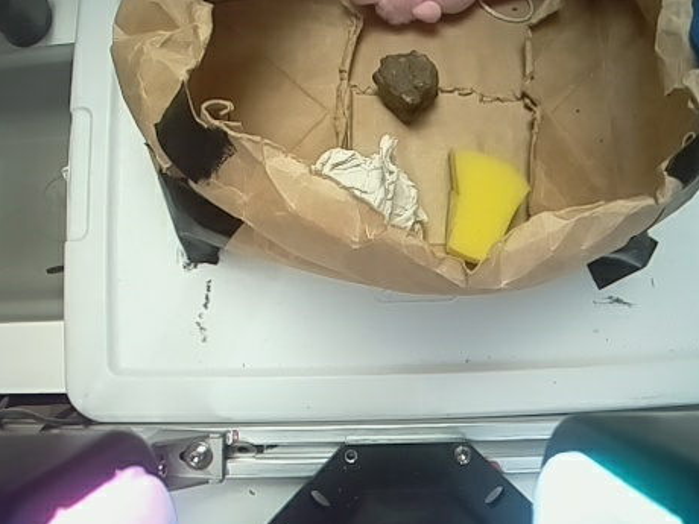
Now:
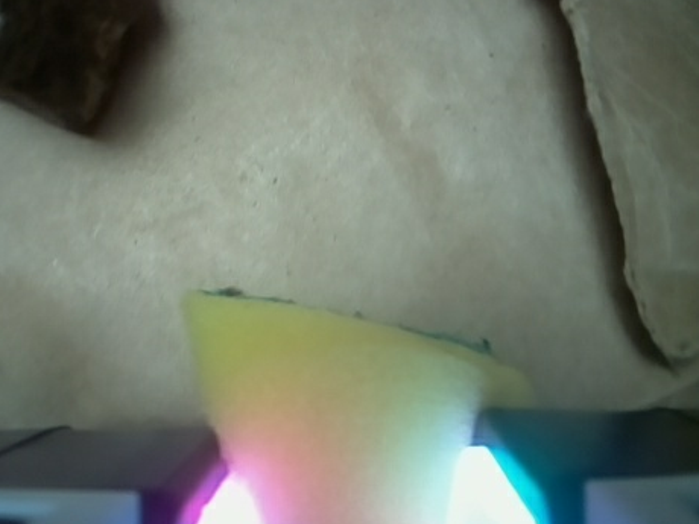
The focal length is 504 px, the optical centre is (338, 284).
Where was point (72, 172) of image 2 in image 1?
[399, 131]
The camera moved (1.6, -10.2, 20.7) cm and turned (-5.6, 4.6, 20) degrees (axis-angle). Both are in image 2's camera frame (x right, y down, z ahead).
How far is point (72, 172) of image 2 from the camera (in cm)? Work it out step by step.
Same point in image 1: (399, 131)
Lens distortion: small
Without the rotation = (399, 131) rotated by (5.6, -4.6, -20) degrees = (294, 72)
Shift in x = 294 − 72 = 222 px
Pixels from centre = 294 − 338 = -44 px
Depth = (focal length × move right − pixels from centre × move ahead) ÷ shift = (504 × 1.6 − (-44) × 20.7) ÷ 222 = (806.4 − (-910.8)) ÷ 222 = 1717.2 ÷ 222 = 7.7 cm
